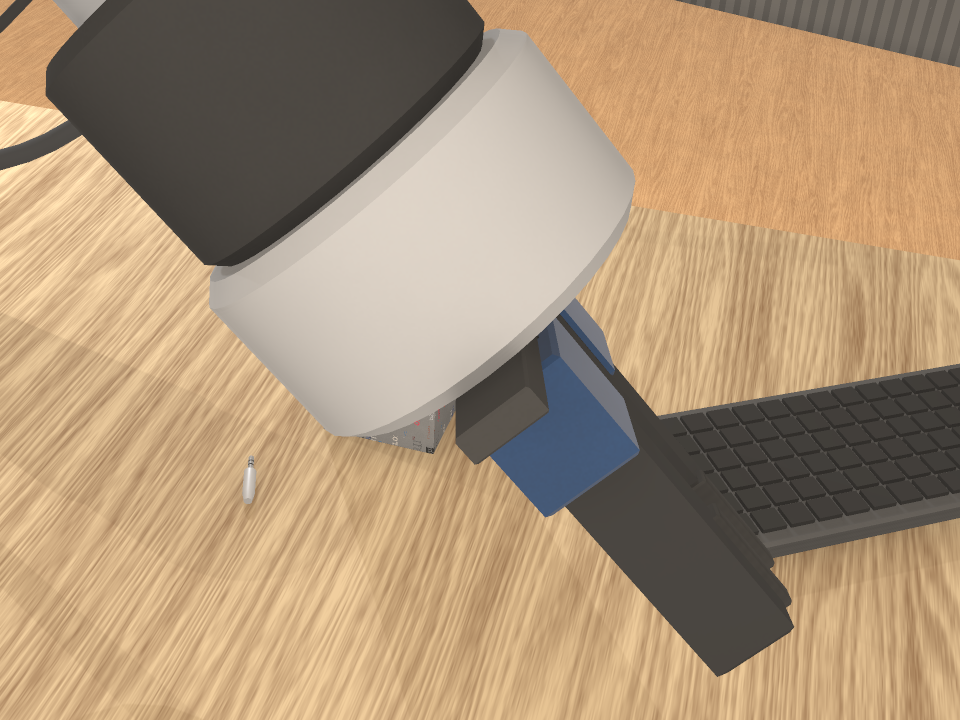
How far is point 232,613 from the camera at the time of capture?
2.211 feet

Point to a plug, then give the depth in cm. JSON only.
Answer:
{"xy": [249, 481], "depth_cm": 75.0}

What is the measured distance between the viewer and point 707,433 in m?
0.797

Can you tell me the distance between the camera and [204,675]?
0.639 metres

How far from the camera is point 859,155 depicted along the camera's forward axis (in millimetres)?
3053

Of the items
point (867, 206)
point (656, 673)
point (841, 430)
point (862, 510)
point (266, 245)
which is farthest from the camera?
point (867, 206)

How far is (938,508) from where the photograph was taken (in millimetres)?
755

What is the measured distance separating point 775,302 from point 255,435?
41.9cm

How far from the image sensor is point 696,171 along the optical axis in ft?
9.628

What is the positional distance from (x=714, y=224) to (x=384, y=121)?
0.884 meters

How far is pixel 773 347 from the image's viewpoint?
0.911 metres

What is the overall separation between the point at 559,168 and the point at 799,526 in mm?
564

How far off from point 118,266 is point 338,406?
77.5cm

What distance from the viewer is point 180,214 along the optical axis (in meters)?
0.217

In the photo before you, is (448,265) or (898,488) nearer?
(448,265)

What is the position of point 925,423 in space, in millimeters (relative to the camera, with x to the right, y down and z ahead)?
(294, 42, 817)

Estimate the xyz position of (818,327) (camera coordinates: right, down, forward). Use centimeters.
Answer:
(25.6, -2.5, 93.6)

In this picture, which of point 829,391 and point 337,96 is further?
point 829,391
